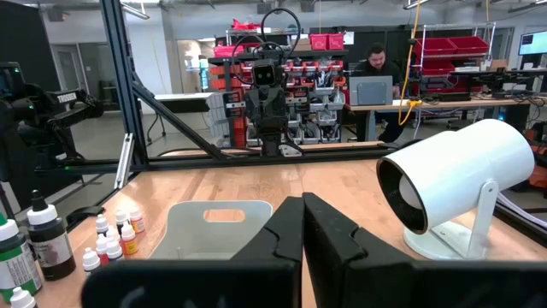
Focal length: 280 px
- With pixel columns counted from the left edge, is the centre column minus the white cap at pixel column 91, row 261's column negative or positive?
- Positive.
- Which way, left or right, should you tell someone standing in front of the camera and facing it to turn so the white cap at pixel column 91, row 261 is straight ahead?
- Right.
